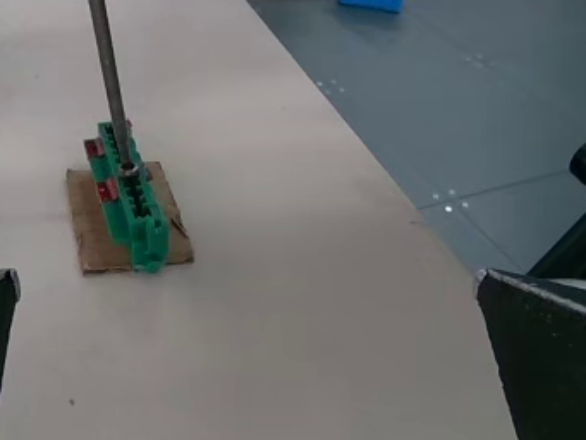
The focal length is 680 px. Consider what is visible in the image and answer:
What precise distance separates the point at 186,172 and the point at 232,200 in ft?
0.057

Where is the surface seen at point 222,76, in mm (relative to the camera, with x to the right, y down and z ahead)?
(-26, -51, 239)

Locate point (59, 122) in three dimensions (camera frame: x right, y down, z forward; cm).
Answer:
(-7.4, -3.1, 20.6)

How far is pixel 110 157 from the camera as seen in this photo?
0.174 meters

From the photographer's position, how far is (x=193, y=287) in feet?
0.533

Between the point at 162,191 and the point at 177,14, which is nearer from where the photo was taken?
the point at 162,191

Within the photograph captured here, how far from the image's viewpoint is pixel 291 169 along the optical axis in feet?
0.670

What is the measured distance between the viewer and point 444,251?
18.6 cm

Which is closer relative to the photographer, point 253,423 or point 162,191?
point 253,423

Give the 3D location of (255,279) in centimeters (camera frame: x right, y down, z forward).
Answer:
(-1.0, 1.5, 16.8)

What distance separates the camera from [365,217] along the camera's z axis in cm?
19.2

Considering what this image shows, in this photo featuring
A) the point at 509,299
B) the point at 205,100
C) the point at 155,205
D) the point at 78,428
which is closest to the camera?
the point at 509,299

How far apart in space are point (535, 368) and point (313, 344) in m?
0.073

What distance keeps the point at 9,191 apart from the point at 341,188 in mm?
95

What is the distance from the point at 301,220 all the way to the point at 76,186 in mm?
63

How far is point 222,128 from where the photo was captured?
21.5 cm

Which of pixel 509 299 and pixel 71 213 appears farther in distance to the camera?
pixel 71 213

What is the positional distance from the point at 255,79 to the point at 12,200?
0.100m

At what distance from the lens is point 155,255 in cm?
16.3

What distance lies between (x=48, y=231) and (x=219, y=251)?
0.148 feet

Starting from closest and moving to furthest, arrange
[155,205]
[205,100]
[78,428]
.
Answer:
1. [78,428]
2. [155,205]
3. [205,100]

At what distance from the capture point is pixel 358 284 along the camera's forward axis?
172 millimetres

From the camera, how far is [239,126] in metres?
0.218
